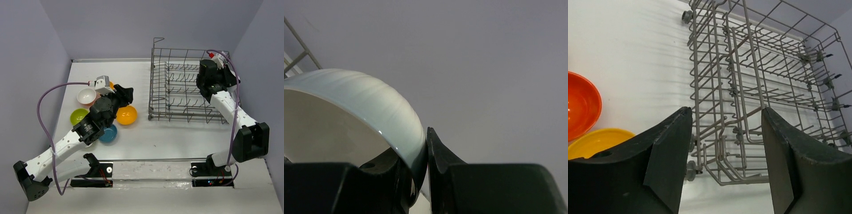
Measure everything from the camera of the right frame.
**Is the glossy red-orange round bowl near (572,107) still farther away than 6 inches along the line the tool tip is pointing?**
No

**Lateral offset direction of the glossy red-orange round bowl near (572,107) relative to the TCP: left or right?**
Left

